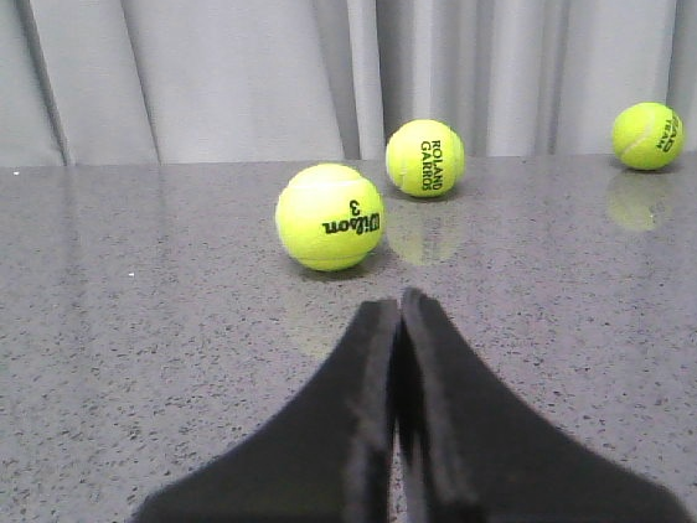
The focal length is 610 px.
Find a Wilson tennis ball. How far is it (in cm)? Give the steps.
Location: (330, 216)
Endpoints: (277, 230), (384, 203)
Size in pixels = sqrt((384 - 277)^2 + (230 - 203)^2) = 110 px
Actual size: about 6.8 cm
Distance = focal length * actual size / size in pixels = 610 * 6.8 / 110 = 37.7 cm
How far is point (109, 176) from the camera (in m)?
0.61
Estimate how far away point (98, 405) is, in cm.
26.9
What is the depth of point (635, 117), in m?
0.58
